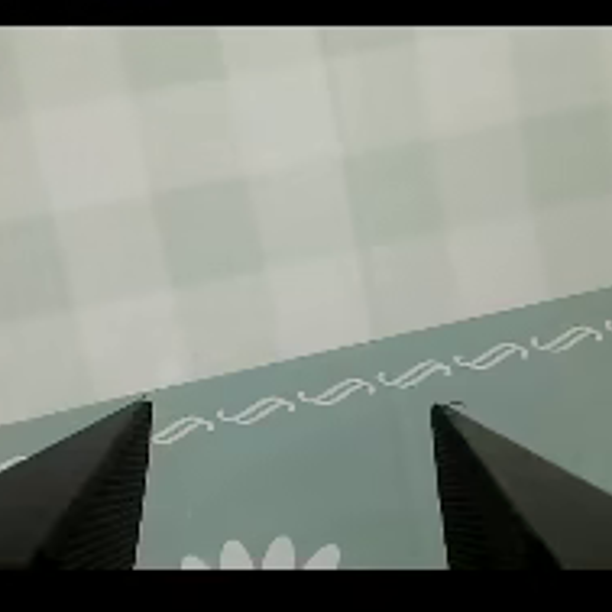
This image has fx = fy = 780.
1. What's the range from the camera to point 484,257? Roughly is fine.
33 cm
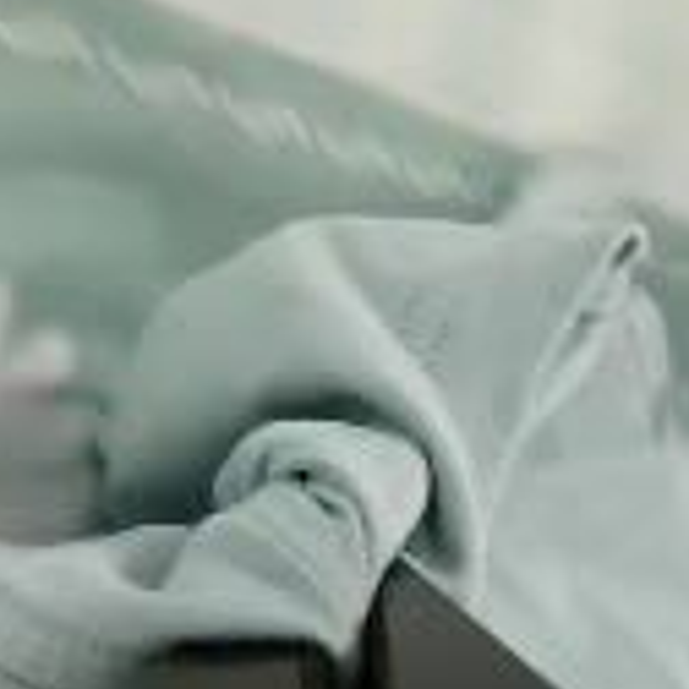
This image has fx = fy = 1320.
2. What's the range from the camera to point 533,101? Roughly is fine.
44 cm
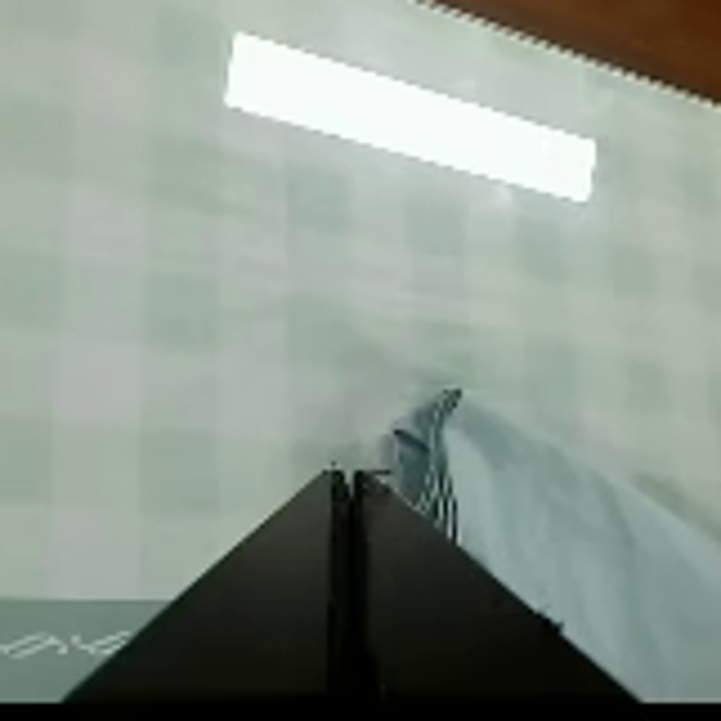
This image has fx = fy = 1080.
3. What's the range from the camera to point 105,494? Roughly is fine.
48 cm
